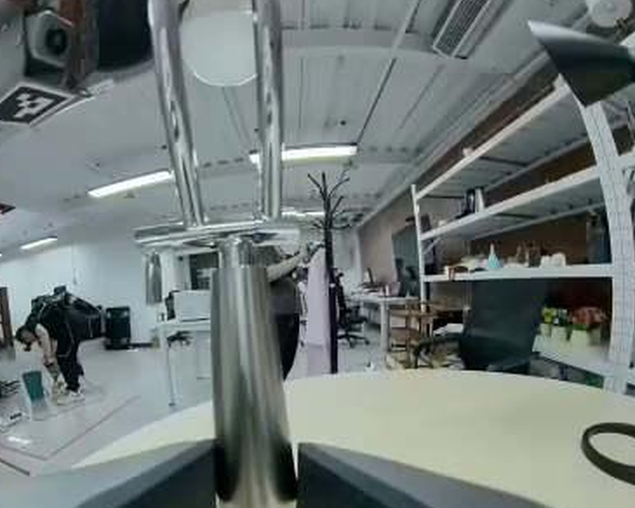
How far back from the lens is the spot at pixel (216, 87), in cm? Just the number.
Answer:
219.2
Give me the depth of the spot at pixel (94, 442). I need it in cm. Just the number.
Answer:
105.7
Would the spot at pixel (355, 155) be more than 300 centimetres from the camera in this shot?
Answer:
Yes
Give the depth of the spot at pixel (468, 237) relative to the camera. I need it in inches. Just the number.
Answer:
105.8
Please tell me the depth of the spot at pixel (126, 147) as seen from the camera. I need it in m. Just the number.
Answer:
2.600
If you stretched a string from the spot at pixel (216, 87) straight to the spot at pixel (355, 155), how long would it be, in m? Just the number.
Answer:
2.096
